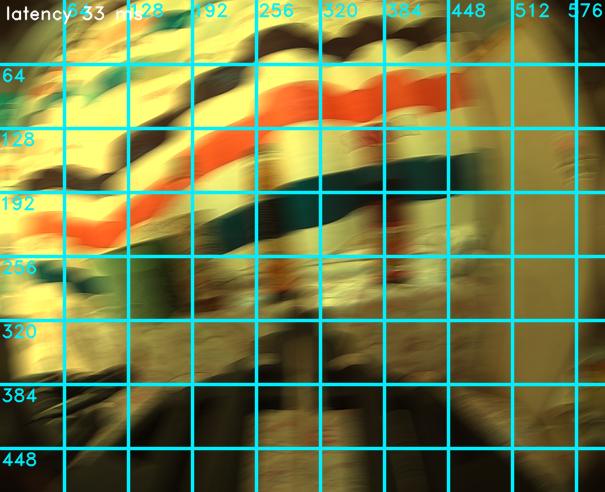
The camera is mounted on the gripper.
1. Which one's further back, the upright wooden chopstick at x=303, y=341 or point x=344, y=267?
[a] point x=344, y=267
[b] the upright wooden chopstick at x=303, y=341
a
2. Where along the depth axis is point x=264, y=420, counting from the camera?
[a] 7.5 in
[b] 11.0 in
b
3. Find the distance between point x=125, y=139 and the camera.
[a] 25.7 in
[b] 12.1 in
b
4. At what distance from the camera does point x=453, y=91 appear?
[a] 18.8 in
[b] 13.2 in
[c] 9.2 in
c
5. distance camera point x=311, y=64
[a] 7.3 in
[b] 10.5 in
b
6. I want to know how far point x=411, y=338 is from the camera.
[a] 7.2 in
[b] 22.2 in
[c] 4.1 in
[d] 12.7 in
d
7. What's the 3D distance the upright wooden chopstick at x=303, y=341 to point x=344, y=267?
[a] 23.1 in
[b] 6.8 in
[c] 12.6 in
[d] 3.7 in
c
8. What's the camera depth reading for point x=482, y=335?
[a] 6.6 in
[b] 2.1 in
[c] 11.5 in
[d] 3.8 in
c
